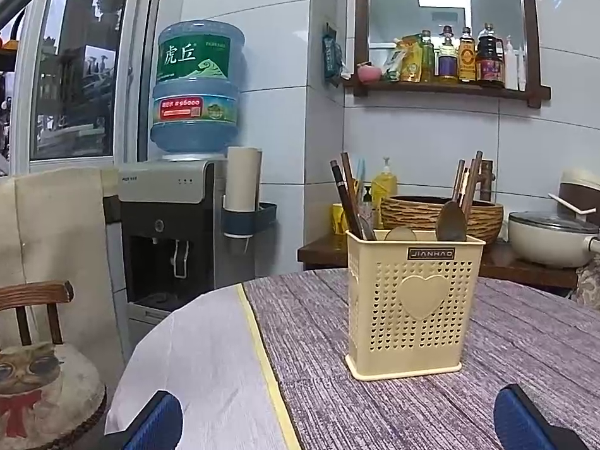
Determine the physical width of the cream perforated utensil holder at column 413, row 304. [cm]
About 13.7 cm.

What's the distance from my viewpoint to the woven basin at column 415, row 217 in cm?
About 103.2 cm.

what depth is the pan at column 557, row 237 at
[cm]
About 88.7 cm.

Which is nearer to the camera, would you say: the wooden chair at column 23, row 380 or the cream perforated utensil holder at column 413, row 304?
The cream perforated utensil holder.

